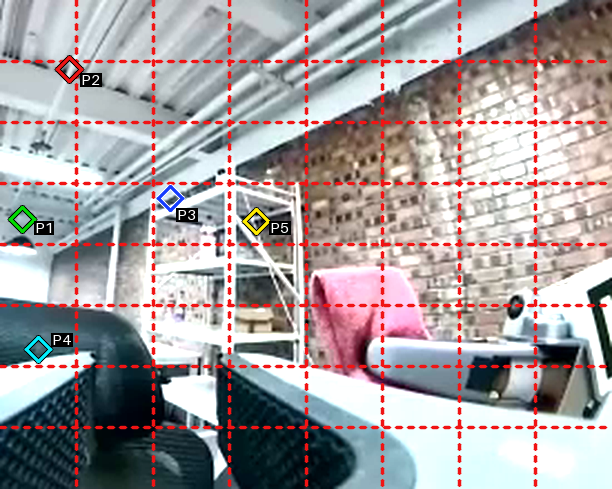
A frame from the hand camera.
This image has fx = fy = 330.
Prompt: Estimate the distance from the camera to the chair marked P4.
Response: 1.0 ft

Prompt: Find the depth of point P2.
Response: 5.0 ft

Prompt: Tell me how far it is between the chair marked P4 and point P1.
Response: 16.4 ft

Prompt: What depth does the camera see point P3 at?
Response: 11.4 ft

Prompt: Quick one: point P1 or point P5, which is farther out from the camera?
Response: point P1

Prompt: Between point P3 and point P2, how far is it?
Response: 6.6 ft

